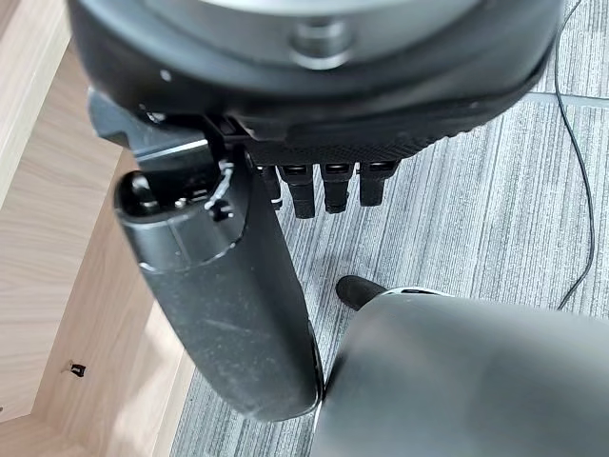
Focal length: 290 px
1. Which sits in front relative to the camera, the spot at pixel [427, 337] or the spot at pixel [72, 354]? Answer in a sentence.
Comparing the spot at pixel [427, 337] with the spot at pixel [72, 354], the nearer to the camera is the spot at pixel [427, 337].
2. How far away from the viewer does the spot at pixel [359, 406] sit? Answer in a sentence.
The camera is separated from the spot at pixel [359, 406] by 3.1 inches.
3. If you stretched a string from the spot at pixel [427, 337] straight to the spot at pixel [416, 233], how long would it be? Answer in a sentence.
The Euclidean distance from the spot at pixel [427, 337] to the spot at pixel [416, 233] measures 20.5 inches.
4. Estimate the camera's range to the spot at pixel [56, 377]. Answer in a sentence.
The image puts the spot at pixel [56, 377] at a depth of 23.7 inches.
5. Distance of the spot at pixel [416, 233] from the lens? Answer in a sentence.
Seen from the camera, the spot at pixel [416, 233] lies at a depth of 22.0 inches.
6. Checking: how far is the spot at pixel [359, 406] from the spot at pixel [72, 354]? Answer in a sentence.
The Euclidean distance from the spot at pixel [359, 406] to the spot at pixel [72, 354] measures 29.4 inches.
